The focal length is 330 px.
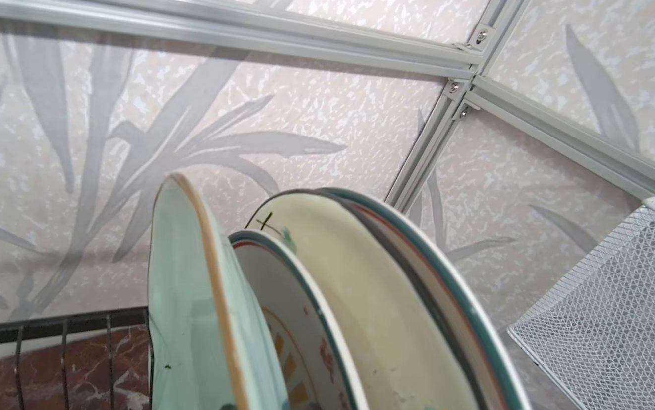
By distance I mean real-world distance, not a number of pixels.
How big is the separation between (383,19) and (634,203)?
33.5 centimetres

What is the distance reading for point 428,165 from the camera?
2.000ft

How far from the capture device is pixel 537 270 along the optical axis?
0.503 metres

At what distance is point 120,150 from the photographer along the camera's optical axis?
0.334m

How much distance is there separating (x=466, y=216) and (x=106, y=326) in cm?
52.6

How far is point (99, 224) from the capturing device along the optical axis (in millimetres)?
365

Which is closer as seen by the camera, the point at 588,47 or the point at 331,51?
the point at 331,51

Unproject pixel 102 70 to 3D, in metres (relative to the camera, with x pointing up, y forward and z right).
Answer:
(0.116, 0.286, -0.207)

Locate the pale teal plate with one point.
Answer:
[189,349]

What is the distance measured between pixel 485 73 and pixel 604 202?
215 millimetres

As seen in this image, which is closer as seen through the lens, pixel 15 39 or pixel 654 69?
pixel 15 39

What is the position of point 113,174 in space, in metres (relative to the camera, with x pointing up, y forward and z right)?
(0.033, 0.343, -0.240)

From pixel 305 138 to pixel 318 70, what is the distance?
0.085 metres

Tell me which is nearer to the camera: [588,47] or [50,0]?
[50,0]

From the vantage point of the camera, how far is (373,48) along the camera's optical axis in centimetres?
39.8

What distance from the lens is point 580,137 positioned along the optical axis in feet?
1.420

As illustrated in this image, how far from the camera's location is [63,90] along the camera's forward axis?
0.276 metres

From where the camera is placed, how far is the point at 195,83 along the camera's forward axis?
1.123ft

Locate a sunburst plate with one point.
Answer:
(312, 349)
